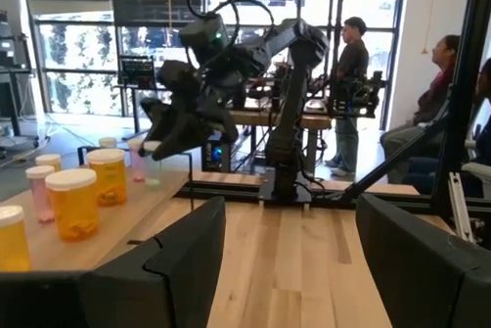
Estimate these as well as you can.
Query: Judging by the camera image, is 'the gripper is not to the left of the small pink bottle at pixel column 37, row 172' false or true?
A: true
B: false
Result: A: true
Query: Would cropping away the left half of the photo leave the white cap at pixel column 66, row 180 in it?
A: no
B: yes
Result: A: no
Query: When the small pink bottle at pixel column 37, row 172 is dragged toward the photo's centre, which side of it leads, left or right?
A: right
B: left
Result: A: right
